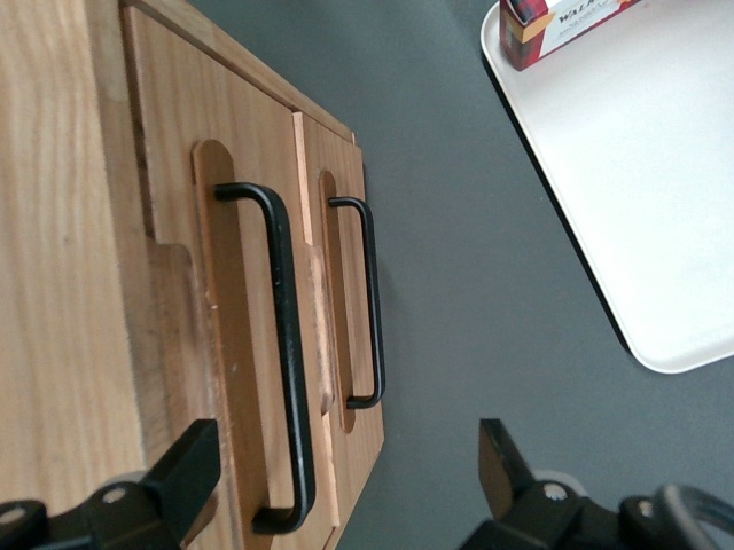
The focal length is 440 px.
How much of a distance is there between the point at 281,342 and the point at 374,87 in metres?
0.335

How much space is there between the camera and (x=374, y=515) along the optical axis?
1.683 feet

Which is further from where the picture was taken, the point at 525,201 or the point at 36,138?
the point at 525,201

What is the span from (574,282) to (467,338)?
4.69 inches

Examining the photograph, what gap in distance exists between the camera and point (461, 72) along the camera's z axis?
434 millimetres

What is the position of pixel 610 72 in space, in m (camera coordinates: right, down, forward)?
(0.219, -0.186, 0.402)

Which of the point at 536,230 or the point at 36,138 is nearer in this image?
the point at 36,138

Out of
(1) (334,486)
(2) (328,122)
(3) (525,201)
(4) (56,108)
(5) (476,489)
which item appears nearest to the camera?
(4) (56,108)

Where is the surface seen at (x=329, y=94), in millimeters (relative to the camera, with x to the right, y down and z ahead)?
(-45, -193, 469)

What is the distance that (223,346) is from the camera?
7.97 inches

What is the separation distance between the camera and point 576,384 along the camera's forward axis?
441 millimetres

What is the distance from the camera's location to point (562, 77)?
1.349 feet

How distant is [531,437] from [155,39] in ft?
1.515

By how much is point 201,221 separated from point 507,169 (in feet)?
1.076

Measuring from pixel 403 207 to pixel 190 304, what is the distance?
1.019ft

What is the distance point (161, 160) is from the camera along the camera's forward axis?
173 millimetres

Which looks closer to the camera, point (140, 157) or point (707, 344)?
point (140, 157)

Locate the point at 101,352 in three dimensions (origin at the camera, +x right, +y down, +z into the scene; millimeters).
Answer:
(-96, 27, 156)

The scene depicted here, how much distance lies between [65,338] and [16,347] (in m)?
0.027

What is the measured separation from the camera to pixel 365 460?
1.356 feet

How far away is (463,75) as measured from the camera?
43.4 cm

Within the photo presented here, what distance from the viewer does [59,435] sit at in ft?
0.546

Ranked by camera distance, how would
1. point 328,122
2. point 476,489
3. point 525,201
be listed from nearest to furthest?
point 328,122
point 525,201
point 476,489
